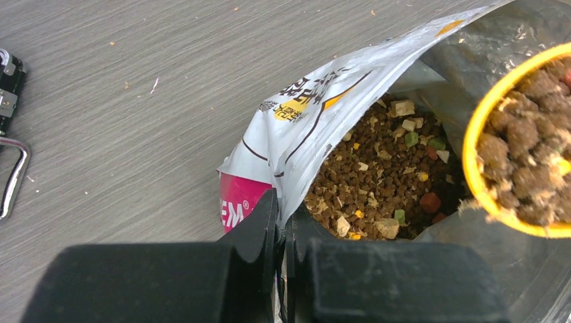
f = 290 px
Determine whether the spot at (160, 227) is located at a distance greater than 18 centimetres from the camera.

Yes.

